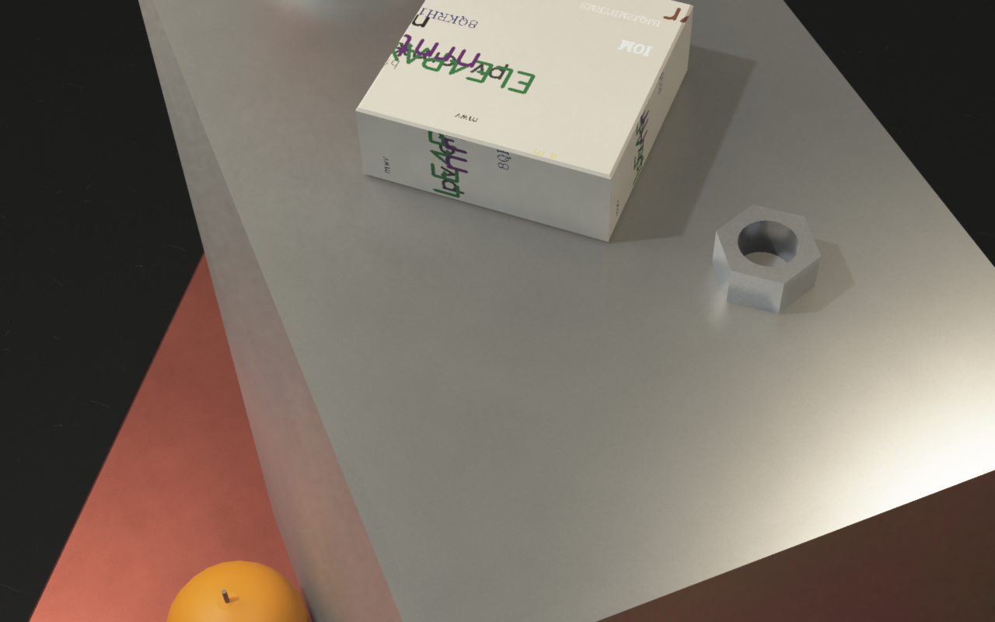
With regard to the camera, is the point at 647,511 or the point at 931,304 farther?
the point at 931,304

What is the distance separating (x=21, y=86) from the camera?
85.24 inches

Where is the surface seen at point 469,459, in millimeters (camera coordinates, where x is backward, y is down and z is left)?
(-406, 39, 7)

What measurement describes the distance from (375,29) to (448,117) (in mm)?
80

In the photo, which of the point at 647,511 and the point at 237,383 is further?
the point at 237,383

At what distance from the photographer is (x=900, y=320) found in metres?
0.431

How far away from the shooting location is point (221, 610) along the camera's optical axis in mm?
779

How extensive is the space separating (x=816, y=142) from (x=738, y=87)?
33 millimetres

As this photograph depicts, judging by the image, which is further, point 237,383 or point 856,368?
point 237,383

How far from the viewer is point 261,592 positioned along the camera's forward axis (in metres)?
0.788

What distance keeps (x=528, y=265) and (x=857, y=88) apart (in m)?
1.771

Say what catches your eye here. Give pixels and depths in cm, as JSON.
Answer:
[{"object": "box", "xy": [528, 104], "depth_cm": 44.7}]

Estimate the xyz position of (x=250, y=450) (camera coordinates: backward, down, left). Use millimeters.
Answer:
(-919, 82, 146)

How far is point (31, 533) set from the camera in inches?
67.69

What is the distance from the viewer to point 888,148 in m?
0.472

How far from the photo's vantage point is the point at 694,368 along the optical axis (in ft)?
1.385

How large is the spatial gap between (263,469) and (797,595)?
0.467 m

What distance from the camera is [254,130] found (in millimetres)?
483
